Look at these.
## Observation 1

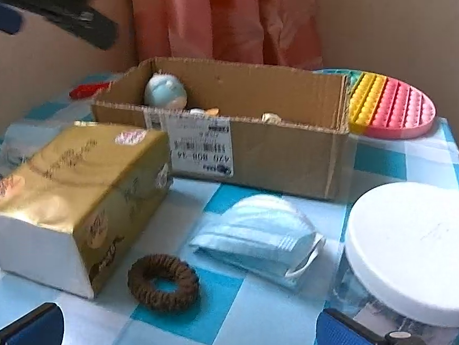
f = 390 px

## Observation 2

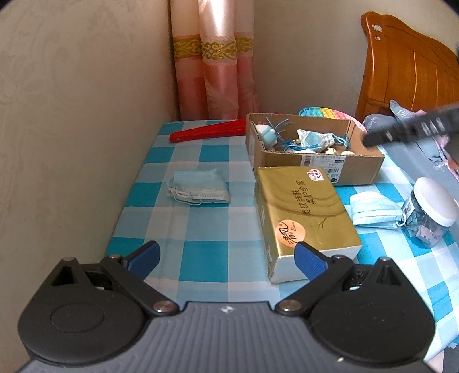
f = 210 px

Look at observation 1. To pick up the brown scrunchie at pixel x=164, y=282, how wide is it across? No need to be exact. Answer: ~5 centimetres
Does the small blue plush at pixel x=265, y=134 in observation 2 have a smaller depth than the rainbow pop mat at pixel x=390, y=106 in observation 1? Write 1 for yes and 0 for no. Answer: 1
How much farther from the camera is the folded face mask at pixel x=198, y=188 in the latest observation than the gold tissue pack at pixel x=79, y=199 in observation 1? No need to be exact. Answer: 6 centimetres
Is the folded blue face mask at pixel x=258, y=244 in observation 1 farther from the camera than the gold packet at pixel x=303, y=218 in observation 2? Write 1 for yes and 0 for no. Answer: 1
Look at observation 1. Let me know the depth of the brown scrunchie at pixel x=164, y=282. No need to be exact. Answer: ~26 centimetres
